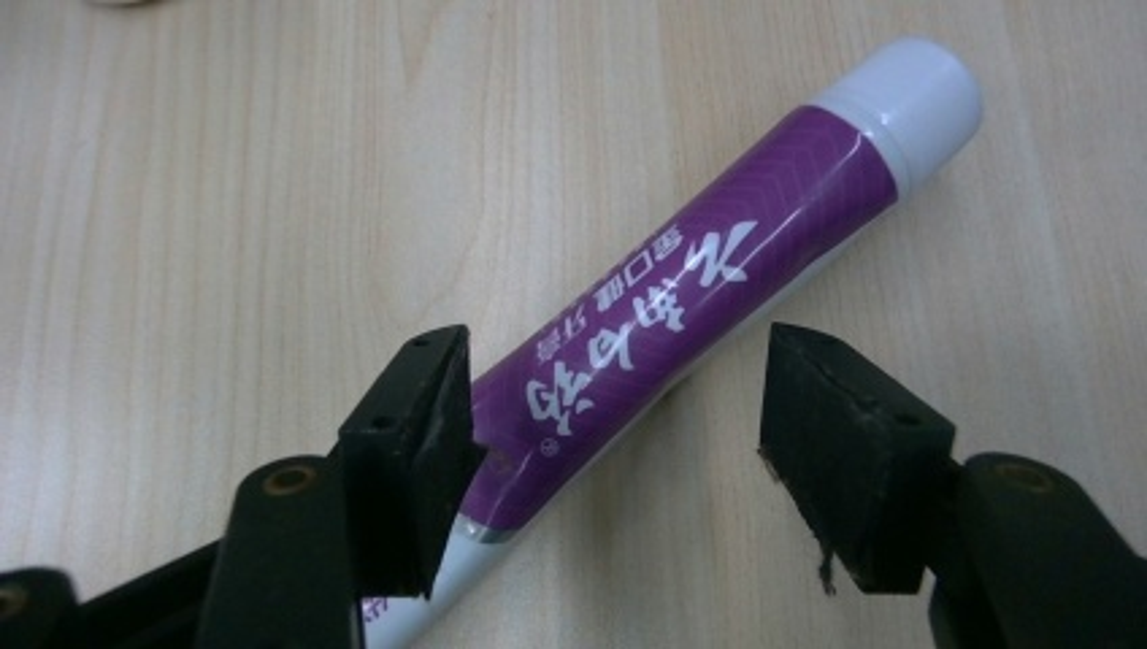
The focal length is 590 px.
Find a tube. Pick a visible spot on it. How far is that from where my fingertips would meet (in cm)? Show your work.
Where the fingertips would meet: at (623, 364), depth ≈ 11.4 cm
Tube: at (853, 150), depth ≈ 10.8 cm
Ahead = object depth - fingertip depth = 10.8 - 11.4 = -0.6 cm
Right of the fingertips ≈ 4.2 cm
Down from the fingertips ≈ -4.0 cm
Total distance = √(ahead² + right² + down²) = √((-0.6)² + 4.2² + (-4.0)²) = 5.8 cm
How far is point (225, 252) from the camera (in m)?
0.16
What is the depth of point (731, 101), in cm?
14.7
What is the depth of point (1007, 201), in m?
0.13
